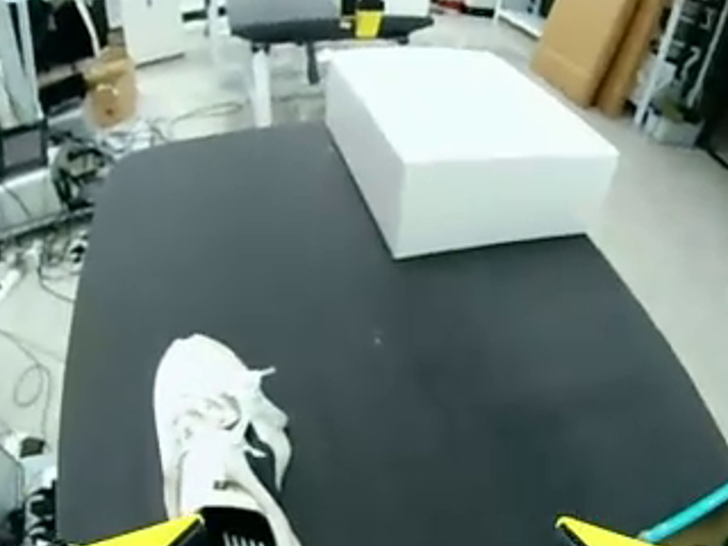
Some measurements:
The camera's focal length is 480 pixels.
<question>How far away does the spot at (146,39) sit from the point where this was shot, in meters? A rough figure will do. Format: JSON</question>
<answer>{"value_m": 3.2}</answer>
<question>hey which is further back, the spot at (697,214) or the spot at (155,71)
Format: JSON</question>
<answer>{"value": "spot at (155,71)"}</answer>
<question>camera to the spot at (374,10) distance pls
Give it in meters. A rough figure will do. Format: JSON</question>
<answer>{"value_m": 0.5}</answer>
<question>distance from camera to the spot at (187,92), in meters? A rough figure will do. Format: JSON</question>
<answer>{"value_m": 2.9}</answer>
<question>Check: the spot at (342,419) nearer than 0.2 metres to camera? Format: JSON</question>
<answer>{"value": false}</answer>
